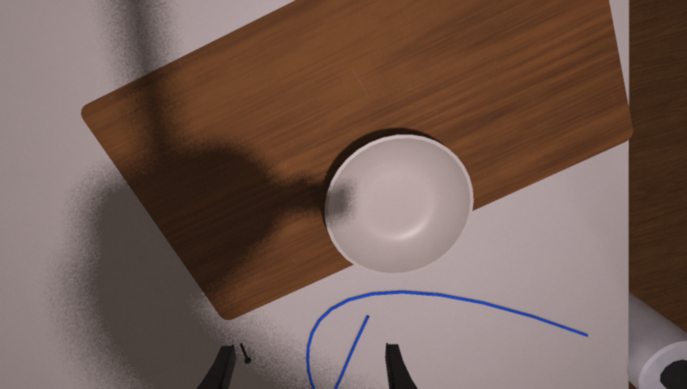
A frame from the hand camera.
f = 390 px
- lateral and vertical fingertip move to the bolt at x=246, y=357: 88 millimeters left; 232 millimeters down
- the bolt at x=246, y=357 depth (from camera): 418 millimeters
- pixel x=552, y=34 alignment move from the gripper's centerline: 199 millimeters right; 80 millimeters up
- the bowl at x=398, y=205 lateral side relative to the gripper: right
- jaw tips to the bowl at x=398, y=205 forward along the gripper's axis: 227 millimeters
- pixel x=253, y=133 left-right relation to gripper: left
